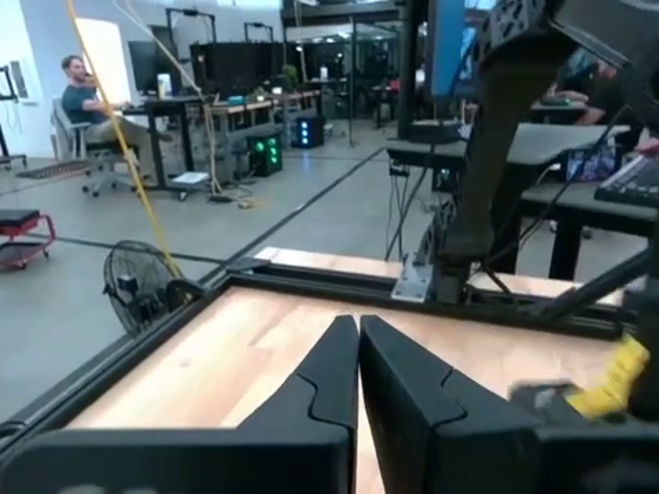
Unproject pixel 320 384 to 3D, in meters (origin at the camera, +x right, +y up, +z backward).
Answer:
(-0.001, -0.021, -0.069)

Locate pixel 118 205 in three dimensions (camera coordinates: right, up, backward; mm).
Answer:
(-2179, 431, -4482)

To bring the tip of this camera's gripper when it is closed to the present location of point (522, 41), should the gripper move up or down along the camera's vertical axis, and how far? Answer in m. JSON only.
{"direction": "up", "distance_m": 0.199}

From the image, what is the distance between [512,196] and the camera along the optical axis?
107.4 centimetres

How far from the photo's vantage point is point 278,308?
28.22 inches

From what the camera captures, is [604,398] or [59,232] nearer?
[604,398]

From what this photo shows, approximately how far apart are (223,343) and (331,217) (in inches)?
132.44

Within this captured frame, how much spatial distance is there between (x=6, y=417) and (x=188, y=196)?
327.0 cm

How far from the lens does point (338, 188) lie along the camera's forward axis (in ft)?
16.046

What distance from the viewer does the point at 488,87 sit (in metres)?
0.449

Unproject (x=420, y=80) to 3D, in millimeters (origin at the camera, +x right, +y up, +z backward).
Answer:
(267, 491, -1318)

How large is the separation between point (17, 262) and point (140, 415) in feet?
10.773

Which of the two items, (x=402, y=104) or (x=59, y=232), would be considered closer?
(x=402, y=104)

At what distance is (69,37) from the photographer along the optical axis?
18.323 feet

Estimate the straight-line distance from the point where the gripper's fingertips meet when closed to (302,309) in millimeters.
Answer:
609

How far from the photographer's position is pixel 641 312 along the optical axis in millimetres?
241

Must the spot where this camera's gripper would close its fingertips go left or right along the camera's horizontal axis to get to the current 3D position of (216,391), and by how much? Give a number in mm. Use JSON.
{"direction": "left", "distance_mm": 143}

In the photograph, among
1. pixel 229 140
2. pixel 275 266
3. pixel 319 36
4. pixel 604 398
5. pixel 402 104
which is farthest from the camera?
pixel 319 36

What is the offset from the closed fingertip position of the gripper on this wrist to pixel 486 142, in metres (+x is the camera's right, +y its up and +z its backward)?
(0.172, 0.139, -0.399)

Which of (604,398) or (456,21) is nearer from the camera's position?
(604,398)

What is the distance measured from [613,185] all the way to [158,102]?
4380 millimetres

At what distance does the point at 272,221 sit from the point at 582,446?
3.950 m

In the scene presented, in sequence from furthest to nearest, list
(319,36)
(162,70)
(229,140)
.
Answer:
(319,36) > (229,140) > (162,70)

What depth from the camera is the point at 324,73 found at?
6.157m

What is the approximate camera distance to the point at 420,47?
1.281m

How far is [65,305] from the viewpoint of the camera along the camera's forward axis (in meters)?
2.580

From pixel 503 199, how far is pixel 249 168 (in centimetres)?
473.7
